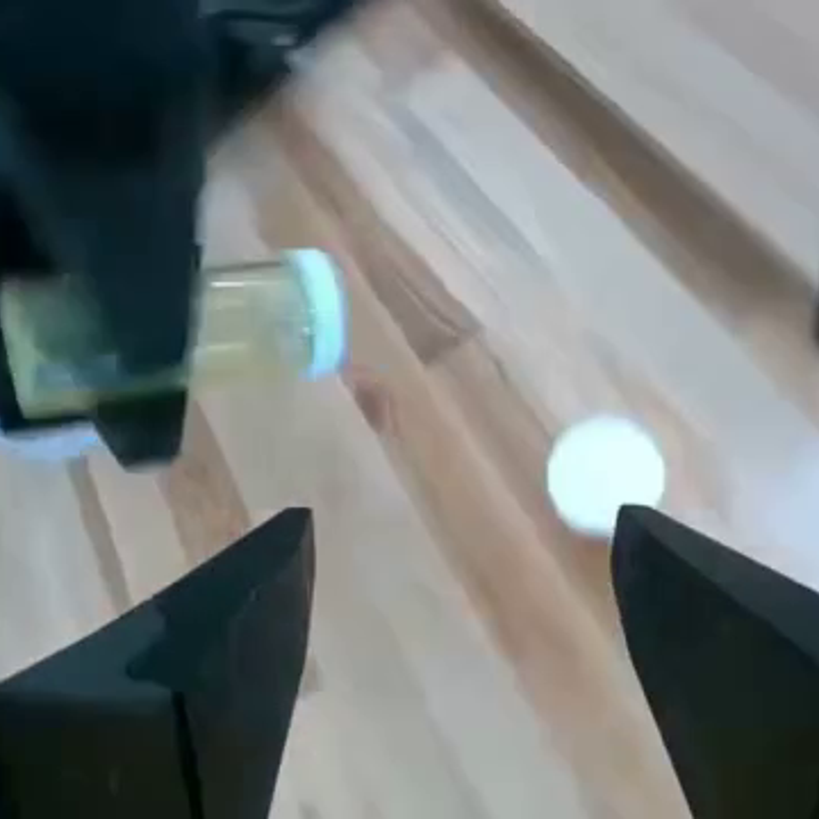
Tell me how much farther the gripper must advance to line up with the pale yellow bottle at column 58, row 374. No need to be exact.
About 4 centimeters along the axis.
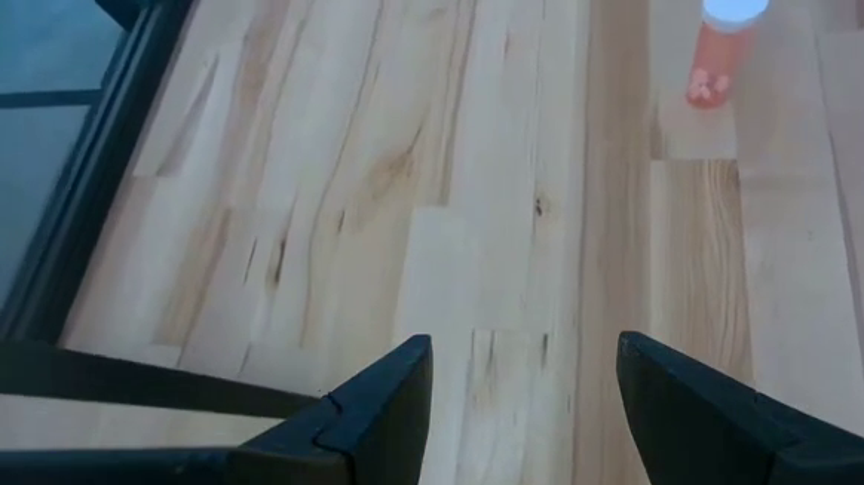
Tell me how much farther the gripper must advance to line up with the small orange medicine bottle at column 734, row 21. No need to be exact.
About 14 centimeters along the axis.
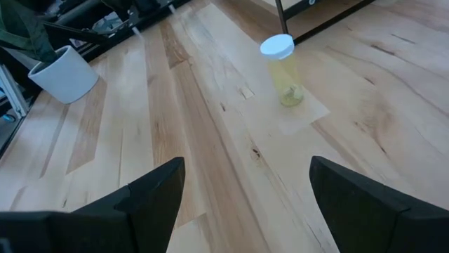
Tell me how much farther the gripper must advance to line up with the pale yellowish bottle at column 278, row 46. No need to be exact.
About 9 centimeters along the axis.
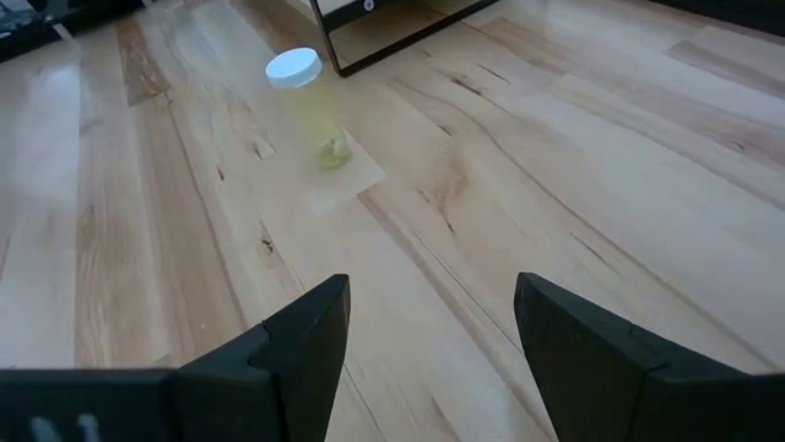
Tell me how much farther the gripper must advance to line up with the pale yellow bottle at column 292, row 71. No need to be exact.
About 10 centimeters along the axis.
